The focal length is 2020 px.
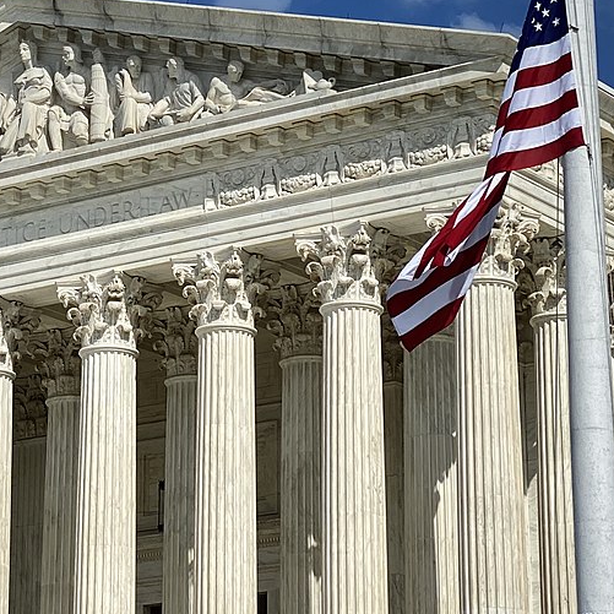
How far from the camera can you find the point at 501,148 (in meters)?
23.5

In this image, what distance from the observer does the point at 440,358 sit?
41477 millimetres

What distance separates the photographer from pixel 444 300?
26.1m

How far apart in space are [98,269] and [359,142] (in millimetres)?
6521

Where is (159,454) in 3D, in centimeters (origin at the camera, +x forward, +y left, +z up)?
(5085, 372, -372)

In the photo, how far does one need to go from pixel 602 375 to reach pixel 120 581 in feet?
68.7

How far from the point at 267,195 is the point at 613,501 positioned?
20805 mm

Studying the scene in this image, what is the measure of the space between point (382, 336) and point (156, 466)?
30.2 ft

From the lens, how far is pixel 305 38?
40.5 metres

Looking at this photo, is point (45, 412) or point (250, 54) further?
point (45, 412)

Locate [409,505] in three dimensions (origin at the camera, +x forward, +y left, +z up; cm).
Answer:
(4153, -212, -409)

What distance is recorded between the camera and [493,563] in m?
36.2

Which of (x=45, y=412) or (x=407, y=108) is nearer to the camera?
(x=407, y=108)

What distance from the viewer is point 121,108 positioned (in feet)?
142

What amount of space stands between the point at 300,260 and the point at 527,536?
24.1ft

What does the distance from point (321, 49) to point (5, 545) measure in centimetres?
1248

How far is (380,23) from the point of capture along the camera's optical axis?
3921 centimetres

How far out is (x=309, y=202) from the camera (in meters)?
40.2

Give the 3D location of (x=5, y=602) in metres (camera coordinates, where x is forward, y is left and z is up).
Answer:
(42.36, 6.39, -6.26)

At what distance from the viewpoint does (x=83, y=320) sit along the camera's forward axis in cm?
4245
